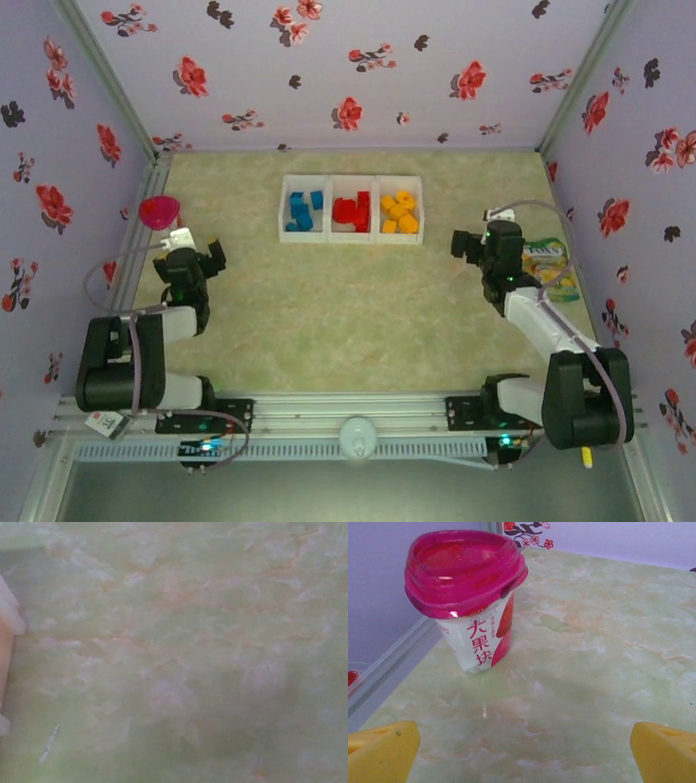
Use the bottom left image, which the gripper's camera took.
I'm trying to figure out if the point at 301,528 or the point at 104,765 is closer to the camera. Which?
The point at 104,765
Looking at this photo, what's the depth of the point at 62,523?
Around 0.387 metres
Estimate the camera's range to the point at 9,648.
Around 0.283 metres
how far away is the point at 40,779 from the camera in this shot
Around 0.226 metres
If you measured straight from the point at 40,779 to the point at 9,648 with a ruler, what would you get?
Around 0.112 metres
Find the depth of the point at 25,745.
Around 0.241 metres
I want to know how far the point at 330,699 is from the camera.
Around 0.239 metres
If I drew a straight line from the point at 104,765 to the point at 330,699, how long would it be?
Around 0.165 metres
